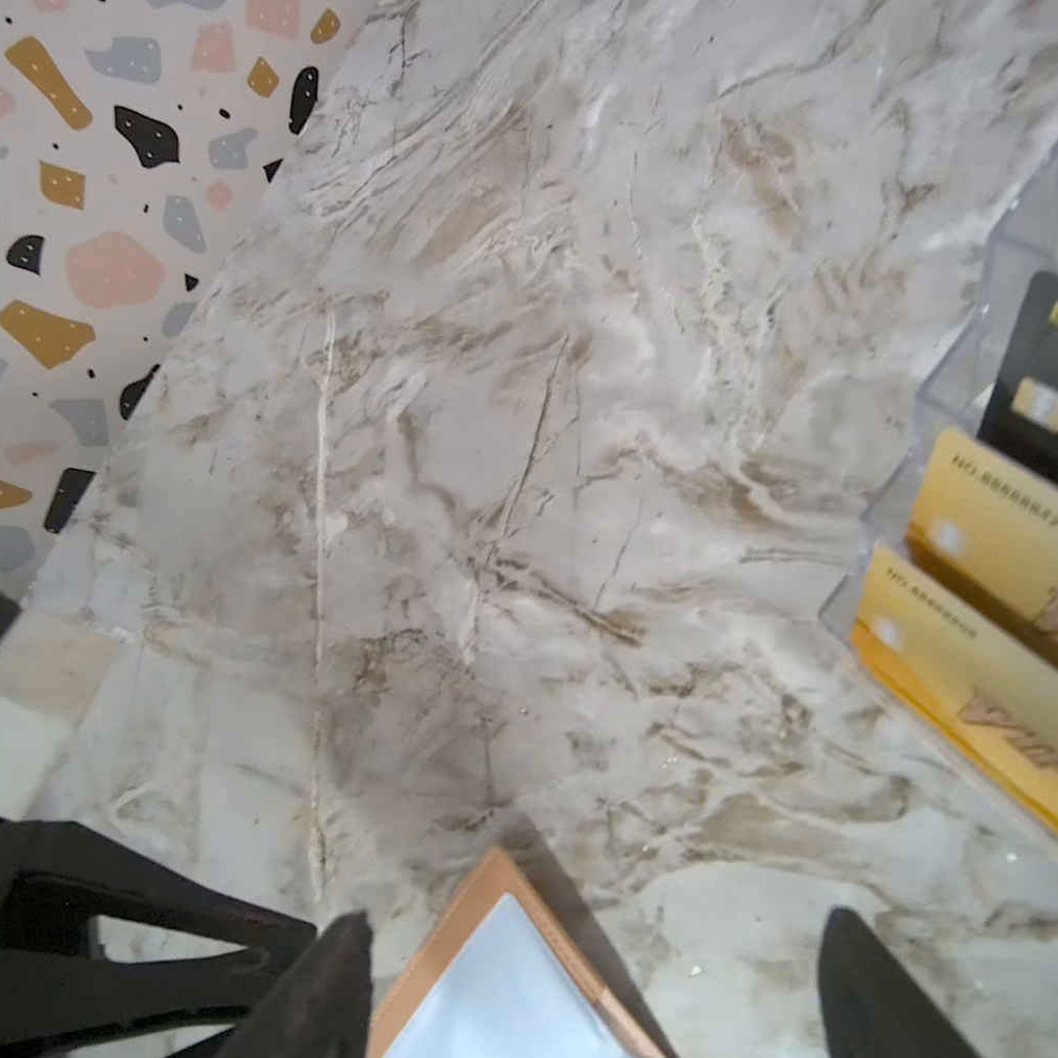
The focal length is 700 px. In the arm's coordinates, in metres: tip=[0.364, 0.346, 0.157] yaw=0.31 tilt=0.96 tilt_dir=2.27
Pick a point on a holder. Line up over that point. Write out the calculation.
Holder: pixel (508, 1034)
Spot straight below the gripper: (818, 906)
Error right in the picture ≈ -0.108 m
Error up in the picture ≈ -0.039 m
Picture right, in the arm's axes = (cos(yaw), sin(yaw)) = (cos(0.31), sin(0.31)) = (0.952, 0.305)
Picture up, in the arm's axes = (-sin(yaw), cos(yaw)) = (-0.305, 0.952)
Move = error right × picture right + error up × picture up = -0.108 × (0.952, 0.305) + (-0.039) × (-0.305, 0.952) = (-0.091, -0.070) m
New position = tip + move = (0.364, 0.346) + (-0.091, -0.070) = (0.273, 0.276) m
Length of the move = √((-0.091)² + (-0.070)²) = 0.115 m
Lined up before the move (within 0.02 m)? 0.115 ≥ 0.02, so no
